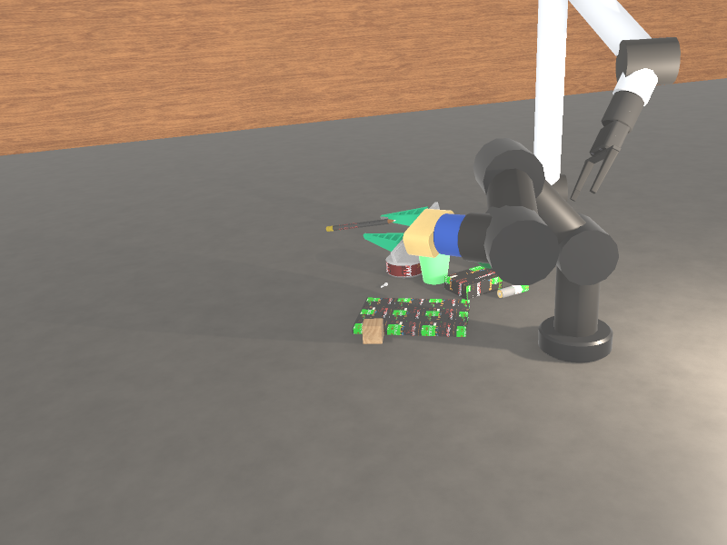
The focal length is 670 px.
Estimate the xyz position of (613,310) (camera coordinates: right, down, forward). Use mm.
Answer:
(461, 69, 1232)

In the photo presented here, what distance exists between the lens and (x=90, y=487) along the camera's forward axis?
0.848 m

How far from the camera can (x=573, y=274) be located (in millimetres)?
1013

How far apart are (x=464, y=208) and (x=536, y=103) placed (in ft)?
1.686

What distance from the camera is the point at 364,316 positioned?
1250 mm

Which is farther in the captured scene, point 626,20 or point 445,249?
point 626,20

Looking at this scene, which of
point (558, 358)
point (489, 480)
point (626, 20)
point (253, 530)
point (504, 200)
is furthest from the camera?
point (626, 20)

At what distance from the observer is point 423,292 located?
1366 mm

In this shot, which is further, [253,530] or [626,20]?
[626,20]

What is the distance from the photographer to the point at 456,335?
1171 mm

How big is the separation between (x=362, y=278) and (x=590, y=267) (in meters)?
0.571

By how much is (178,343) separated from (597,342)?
0.724m

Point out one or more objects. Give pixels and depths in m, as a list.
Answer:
- book (416, 316): 1.236 m
- battery (512, 291): 1.313 m
- pencil (359, 224): 1.051 m
- block (373, 331): 1.158 m

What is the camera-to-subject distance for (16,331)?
132.0cm

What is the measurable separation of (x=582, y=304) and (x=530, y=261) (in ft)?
0.800

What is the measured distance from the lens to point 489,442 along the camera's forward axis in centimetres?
88.0

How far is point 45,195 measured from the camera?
2443mm

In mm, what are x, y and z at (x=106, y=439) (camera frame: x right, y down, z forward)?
(-363, 236, 946)
